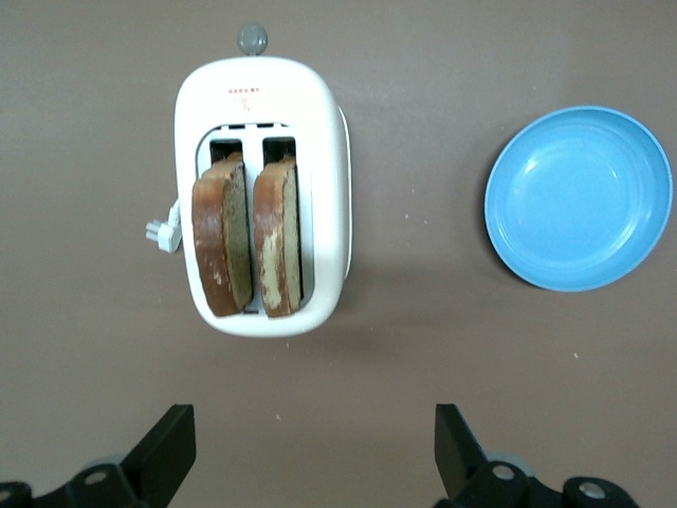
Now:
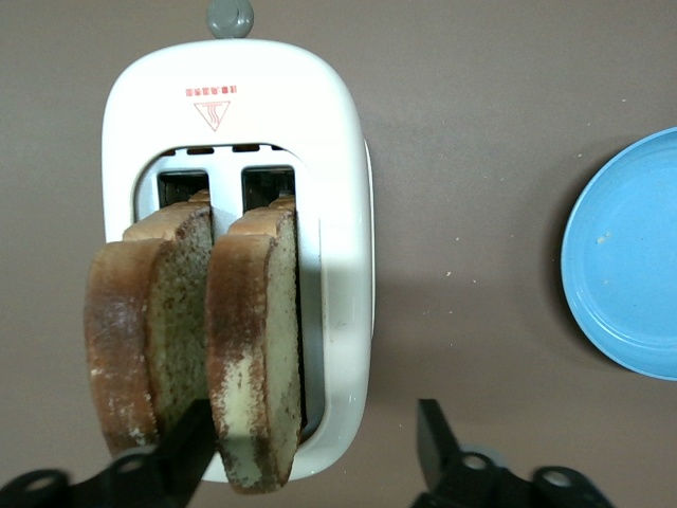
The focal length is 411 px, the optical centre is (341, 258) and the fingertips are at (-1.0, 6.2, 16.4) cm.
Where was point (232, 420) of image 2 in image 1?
[267, 267]
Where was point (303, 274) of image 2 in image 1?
[300, 205]
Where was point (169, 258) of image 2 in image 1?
[228, 189]
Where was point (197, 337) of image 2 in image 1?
[240, 236]
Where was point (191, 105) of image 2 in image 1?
[232, 99]
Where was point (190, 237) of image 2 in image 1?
[235, 179]
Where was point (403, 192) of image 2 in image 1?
[373, 155]
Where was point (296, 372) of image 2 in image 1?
[297, 261]
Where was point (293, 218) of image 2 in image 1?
[294, 170]
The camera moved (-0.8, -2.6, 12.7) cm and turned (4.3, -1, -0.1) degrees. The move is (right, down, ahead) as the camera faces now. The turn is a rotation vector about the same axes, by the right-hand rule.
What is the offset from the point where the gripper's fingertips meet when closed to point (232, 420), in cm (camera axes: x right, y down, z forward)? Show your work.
Same point in image 1: (267, 267)
Lens distortion: small
With the camera's turn undone = (267, 267) rotated by (-4.3, 1, 0.1) degrees = (274, 298)
Disparity in y = 298 - 420 = -122 px
Pixels from centre = 298 - 258 = 40 px
Depth = (focal length * move down - pixels from centre * move ahead) / disparity = (411 * (-2.6) - 40 * 12.7) / (-122) = (-1068.6 - 508) / (-122) = -1576.6 / (-122) = 12.9 cm
Right of the camera = (x - centre x) * depth / focal length = (232 - 341) * 12.9 / 411 = -3.4 cm
Down from the camera = (y - centre y) * depth / focal length = (420 - 258) * 12.9 / 411 = 5.1 cm
From the fingertips = (right, down, depth) - fingertips = (-3.4, 5.1, 12.9) - (-1.0, 6.2, 16.4) = (-2.4, -1.1, -3.5) cm
Between the fingers? maybe
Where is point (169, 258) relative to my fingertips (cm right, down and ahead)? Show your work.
Same point in image 1: (228, 189)
Lens distortion: small
With the camera's turn undone = (228, 189) rotated by (-4.3, 1, 0.1) degrees = (237, 220)
Disparity in x = 237 - 169 = 68 px
Pixels from centre = 237 - 341 = -104 px
Depth = (focal length * move right - pixels from centre * move ahead) / disparity = (411 * (-0.8) - (-104) * 12.7) / 68 = (-328.8 - (-1320.8)) / 68 = 992 / 68 = 14.6 cm
Right of the camera = (x - centre x) * depth / focal length = (169 - 341) * 14.6 / 411 = -6.1 cm
Down from the camera = (y - centre y) * depth / focal length = (258 - 258) * 14.6 / 411 = 0.0 cm
From the fingertips = (right, down, depth) - fingertips = (-6.1, 0.0, 14.6) - (-1.0, 6.2, 16.4) = (-5.1, -6.2, -1.8) cm
Between the fingers? no
